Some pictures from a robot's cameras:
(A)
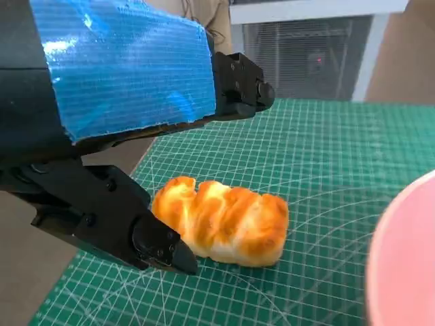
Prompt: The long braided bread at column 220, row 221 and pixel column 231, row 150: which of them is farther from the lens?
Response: pixel column 231, row 150

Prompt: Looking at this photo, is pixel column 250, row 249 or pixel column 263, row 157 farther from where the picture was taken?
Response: pixel column 263, row 157

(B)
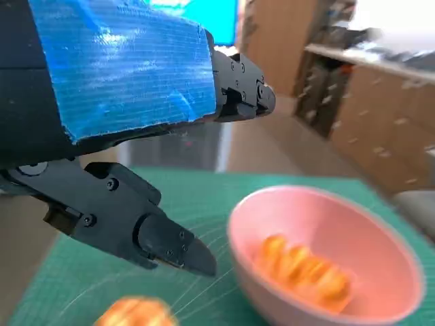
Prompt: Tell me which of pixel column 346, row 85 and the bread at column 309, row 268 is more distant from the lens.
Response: pixel column 346, row 85

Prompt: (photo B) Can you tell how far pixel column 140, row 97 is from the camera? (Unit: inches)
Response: 2.6

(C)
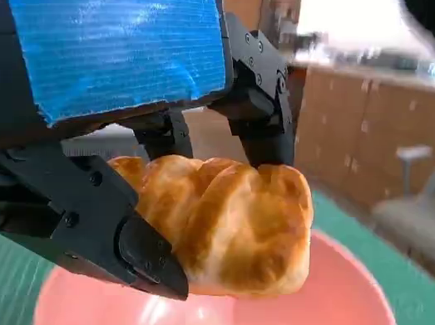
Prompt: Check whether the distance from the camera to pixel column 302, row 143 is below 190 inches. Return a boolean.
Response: true

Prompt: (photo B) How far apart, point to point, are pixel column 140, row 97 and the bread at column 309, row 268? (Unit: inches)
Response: 11.6

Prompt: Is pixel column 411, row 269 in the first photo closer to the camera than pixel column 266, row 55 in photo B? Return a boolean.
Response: true

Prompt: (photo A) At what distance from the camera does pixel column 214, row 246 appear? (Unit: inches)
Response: 7.8

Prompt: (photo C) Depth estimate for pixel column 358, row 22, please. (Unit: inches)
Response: 83.6

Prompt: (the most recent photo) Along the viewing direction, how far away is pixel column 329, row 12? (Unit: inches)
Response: 94.0

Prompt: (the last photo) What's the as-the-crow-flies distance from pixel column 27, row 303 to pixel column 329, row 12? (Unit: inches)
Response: 104.1

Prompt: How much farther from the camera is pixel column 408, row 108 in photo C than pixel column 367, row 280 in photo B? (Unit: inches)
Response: 48.1

